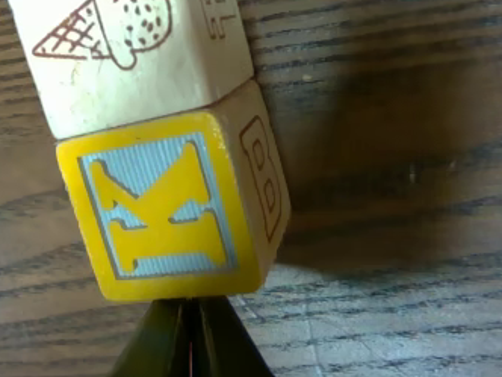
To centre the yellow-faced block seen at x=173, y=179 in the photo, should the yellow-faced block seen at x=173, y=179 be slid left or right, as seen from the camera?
right
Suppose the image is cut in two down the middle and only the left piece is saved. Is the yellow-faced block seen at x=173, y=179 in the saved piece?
yes
